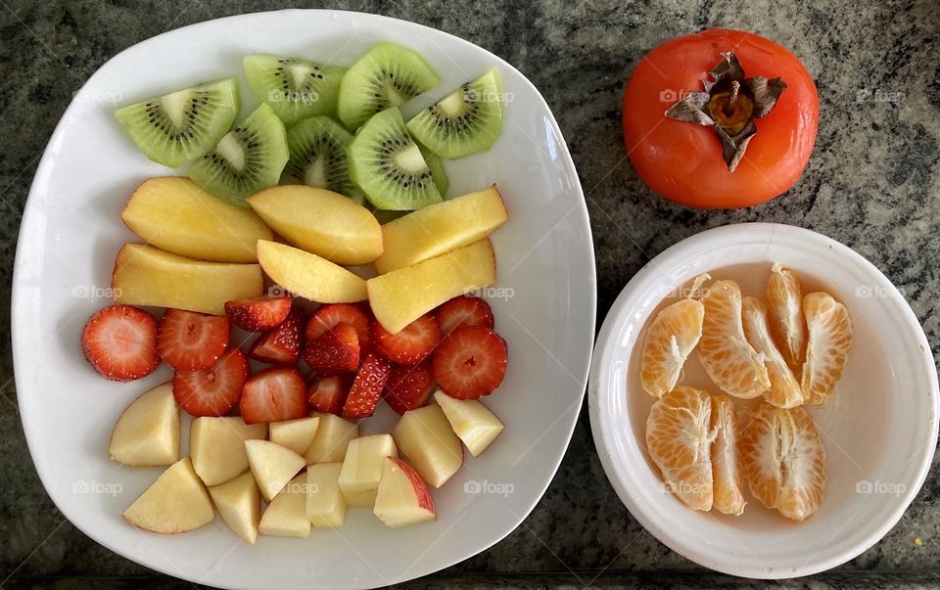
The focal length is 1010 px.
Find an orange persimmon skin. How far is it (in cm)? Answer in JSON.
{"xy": [699, 146], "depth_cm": 39.5}
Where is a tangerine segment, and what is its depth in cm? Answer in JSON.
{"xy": [683, 444], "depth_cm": 40.5}
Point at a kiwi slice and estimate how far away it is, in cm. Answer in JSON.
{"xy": [182, 121], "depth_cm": 41.0}
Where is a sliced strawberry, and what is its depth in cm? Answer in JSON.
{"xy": [120, 342], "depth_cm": 41.1}
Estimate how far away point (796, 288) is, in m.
0.416
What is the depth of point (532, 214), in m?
0.411
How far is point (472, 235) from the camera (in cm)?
40.5
